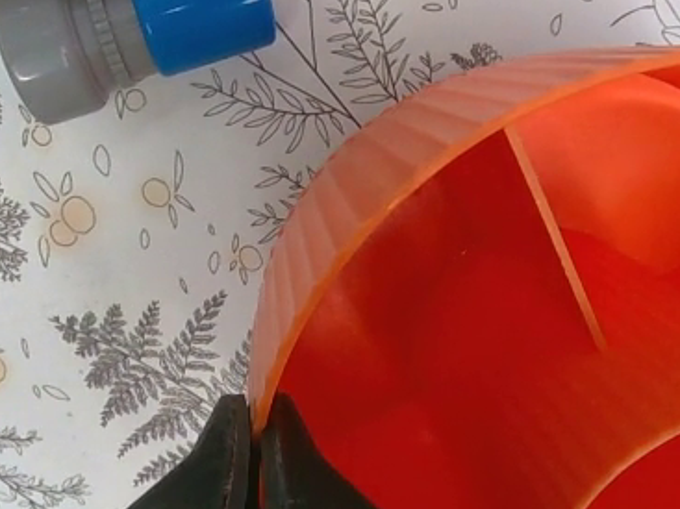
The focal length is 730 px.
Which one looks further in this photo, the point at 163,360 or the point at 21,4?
the point at 163,360

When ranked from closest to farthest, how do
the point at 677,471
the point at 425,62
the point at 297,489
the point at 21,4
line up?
the point at 297,489 → the point at 21,4 → the point at 677,471 → the point at 425,62

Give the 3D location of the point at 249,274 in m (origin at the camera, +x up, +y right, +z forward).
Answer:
(-0.006, -0.028, 0.221)

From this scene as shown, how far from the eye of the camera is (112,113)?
202 millimetres

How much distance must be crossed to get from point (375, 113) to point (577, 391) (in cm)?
9.4

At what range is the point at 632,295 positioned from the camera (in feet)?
0.596

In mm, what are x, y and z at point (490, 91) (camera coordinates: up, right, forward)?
(31, 28, 145)

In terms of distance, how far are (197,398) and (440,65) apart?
0.125 m

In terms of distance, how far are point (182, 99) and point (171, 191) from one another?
26 millimetres

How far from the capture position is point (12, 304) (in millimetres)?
214

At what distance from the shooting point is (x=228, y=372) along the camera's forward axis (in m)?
0.230

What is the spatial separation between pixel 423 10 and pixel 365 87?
0.025 m

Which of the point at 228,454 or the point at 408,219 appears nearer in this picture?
the point at 228,454

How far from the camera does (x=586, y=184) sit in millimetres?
208

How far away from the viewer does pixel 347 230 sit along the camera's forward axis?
0.122 meters

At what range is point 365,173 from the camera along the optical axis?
5.66 inches

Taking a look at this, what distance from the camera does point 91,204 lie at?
8.21 inches
